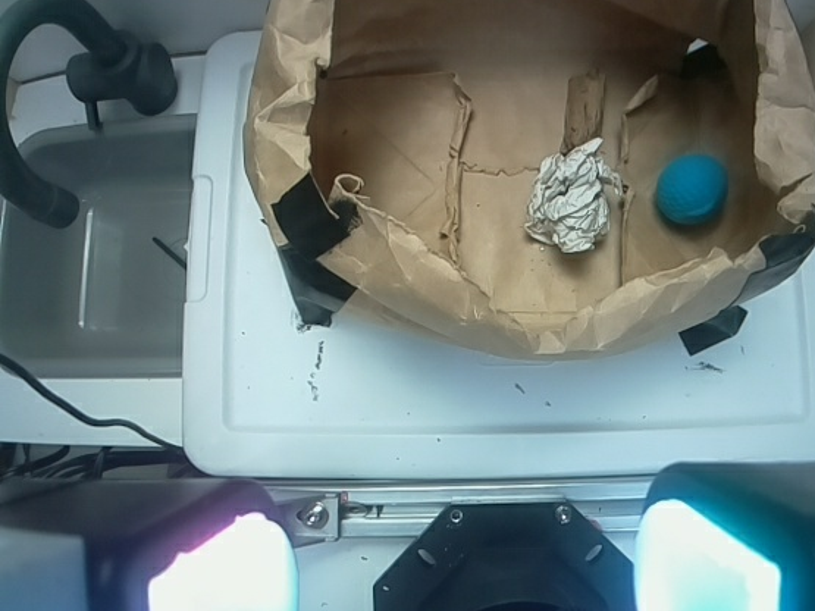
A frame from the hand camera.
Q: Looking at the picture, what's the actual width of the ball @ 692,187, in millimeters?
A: approximately 40 mm
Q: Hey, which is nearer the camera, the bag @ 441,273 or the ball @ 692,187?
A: the bag
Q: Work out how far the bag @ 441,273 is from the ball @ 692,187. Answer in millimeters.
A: approximately 178 mm
